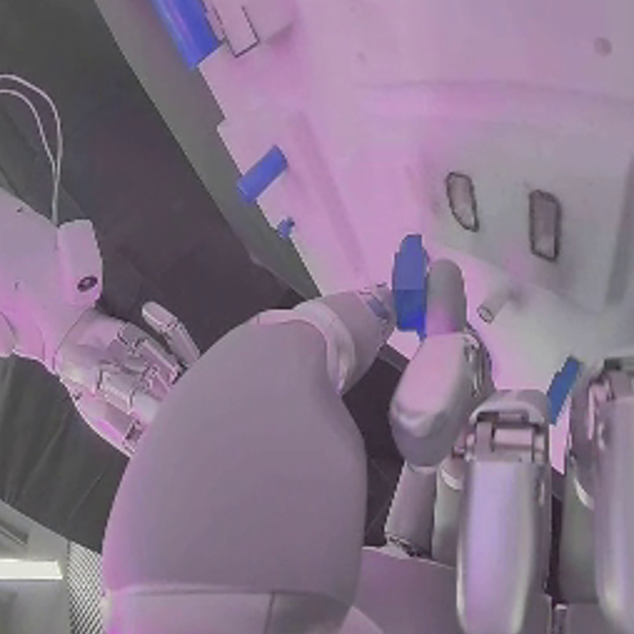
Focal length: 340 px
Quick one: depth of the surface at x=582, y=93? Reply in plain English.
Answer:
6.2 cm, roughly.
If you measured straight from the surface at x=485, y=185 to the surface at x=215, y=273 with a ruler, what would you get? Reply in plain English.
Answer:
That's roughly 118.6 cm.
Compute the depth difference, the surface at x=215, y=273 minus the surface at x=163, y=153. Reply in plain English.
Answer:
Approximately 25.2 cm.
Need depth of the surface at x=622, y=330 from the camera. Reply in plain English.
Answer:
Close to 9.4 cm.
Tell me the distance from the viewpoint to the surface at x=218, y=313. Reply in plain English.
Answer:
That's 127.2 cm.
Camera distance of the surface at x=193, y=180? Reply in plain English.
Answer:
About 104.8 cm from the camera.
